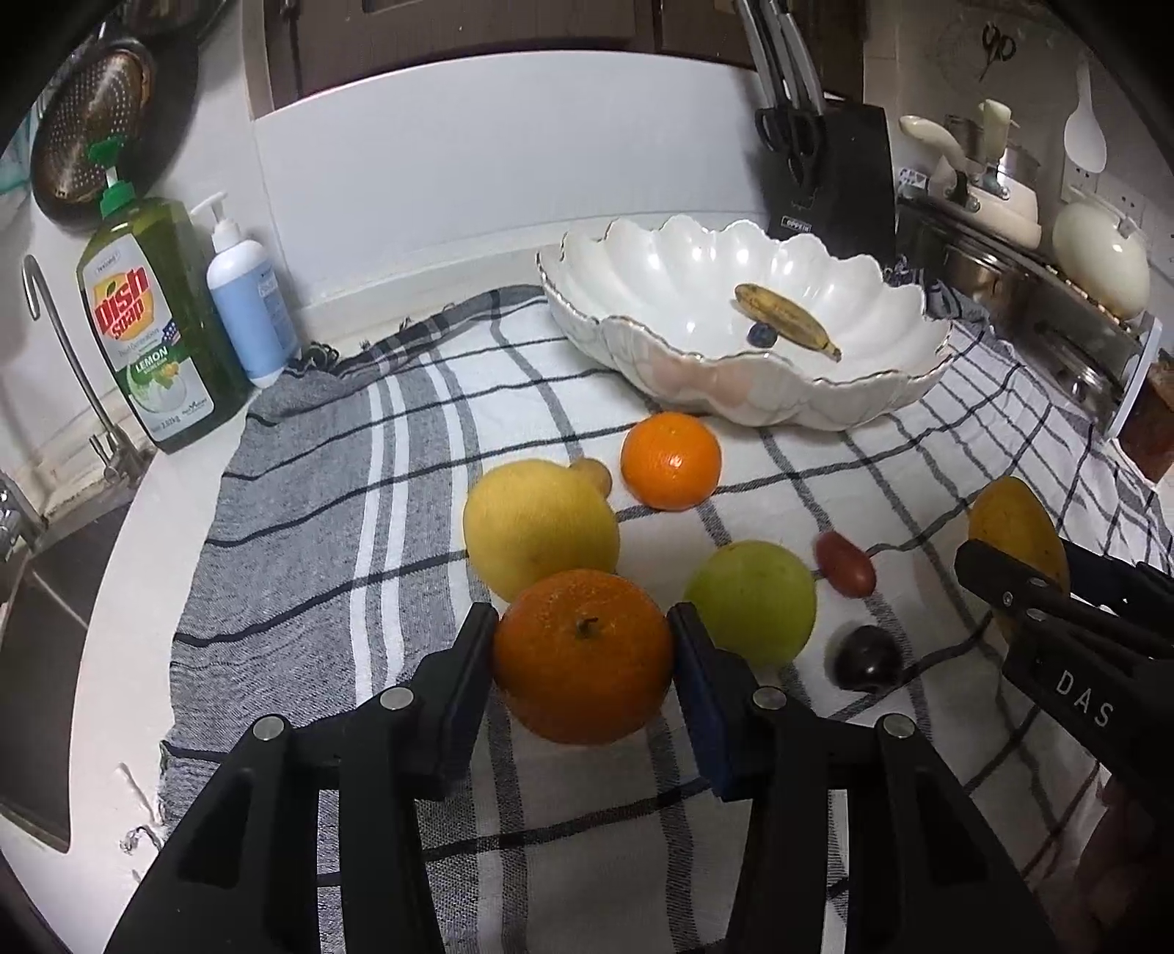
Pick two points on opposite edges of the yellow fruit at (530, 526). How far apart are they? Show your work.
Real size ≈ 5.2 cm
Endpoints: (465, 544), (608, 505)
Size in the image = sqrt((608 - 465)^2 + (544 - 505)^2) = 148 px
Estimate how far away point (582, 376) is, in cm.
28.9
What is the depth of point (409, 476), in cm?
23.3
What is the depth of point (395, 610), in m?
0.176
